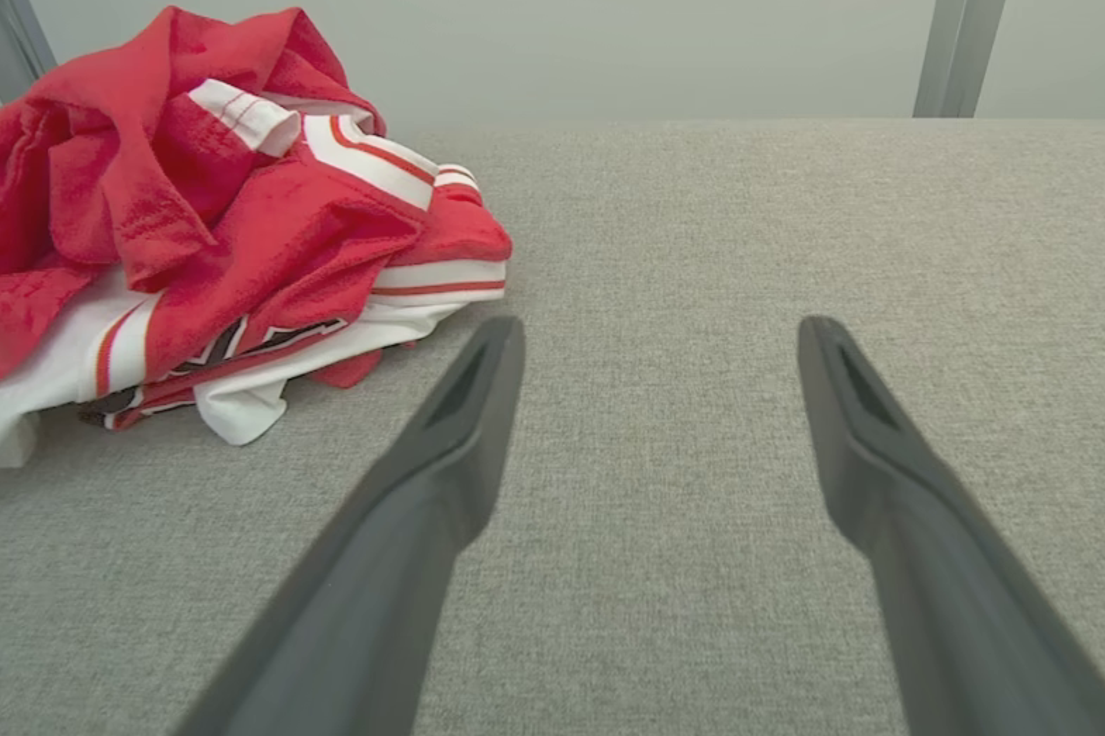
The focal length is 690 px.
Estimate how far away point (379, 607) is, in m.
0.064
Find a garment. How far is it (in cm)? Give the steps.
Position in the image: (190, 225)
Edge pixels: (48, 74), (253, 440)
Apparent size = sqrt((253 - 48)^2 + (440 - 74)^2) = 420 px
Actual size ≈ 14.4 cm
Depth = focal length * actual size / apparent size = 690 * 14.4 / 420 = 23.7 cm
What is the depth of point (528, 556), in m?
0.205
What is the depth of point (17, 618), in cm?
19.5
